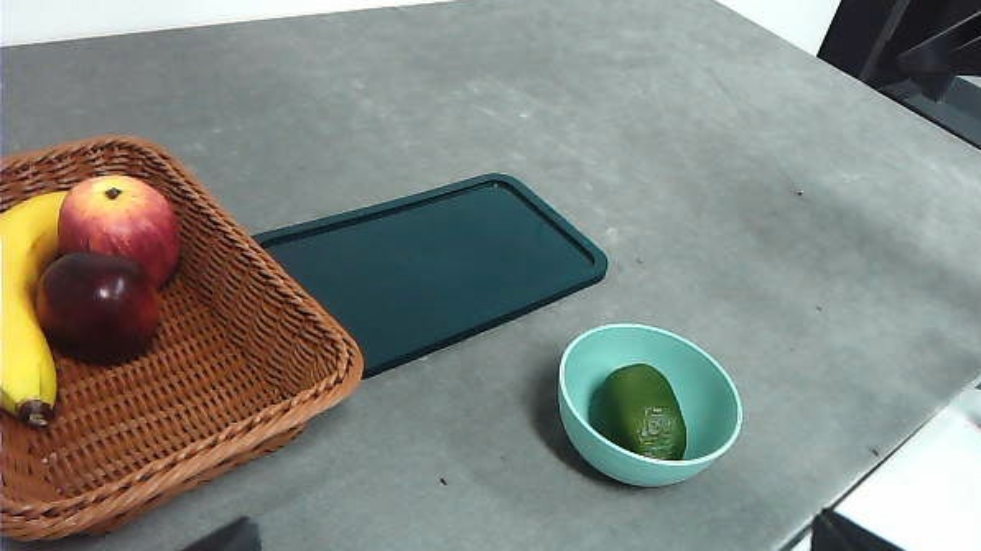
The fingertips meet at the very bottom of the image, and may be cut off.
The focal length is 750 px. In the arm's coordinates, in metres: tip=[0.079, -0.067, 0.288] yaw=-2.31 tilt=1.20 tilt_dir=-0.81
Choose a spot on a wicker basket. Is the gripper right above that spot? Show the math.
Wicker basket: at (249, 372)
Where the gripper would land: below the picture
Offset right in the picture ≈ -0.145 m
Offset up in the picture ≈ 0.275 m
Picture right, in the arm's axes = (cos(yaw), sin(yaw)) = (cos(-2.31), sin(-2.31)) = (-0.674, -0.739)
Picture up, in the arm's axes = (-sin(yaw), cos(yaw)) = (0.739, -0.674)
Move = offset right × picture right + offset up × picture up = -0.145 × (-0.674, -0.739) + 0.275 × (0.739, -0.674) = (0.301, -0.078) m
New position = tip + move = (0.079, -0.067) + (0.301, -0.078) = (0.380, -0.145) m
Length of the move = √(0.301² + (-0.078)²) = 0.311 m
Lined up (within 0.02 m)? 0.311 ≥ 0.02, so no
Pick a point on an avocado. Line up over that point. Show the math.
Avocado: at (641, 412)
Where the gripper would land: below the picture
Offset right in the picture ≈ 0.103 m
Offset up in the picture ≈ 0.258 m
Picture right, in the arm's axes = (cos(yaw), sin(yaw)) = (cos(-2.31), sin(-2.31)) = (-0.674, -0.739)
Picture up, in the arm's axes = (-sin(yaw), cos(yaw)) = (0.739, -0.674)
Move = offset right × picture right + offset up × picture up = 0.103 × (-0.674, -0.739) + 0.258 × (0.739, -0.674) = (0.121, -0.250) m
New position = tip + move = (0.079, -0.067) + (0.121, -0.250) = (0.200, -0.317) m
Length of the move = √(0.121² + (-0.250)²) = 0.278 m
Lined up before the move (within 0.02 m)? 0.278 ≥ 0.02, so no
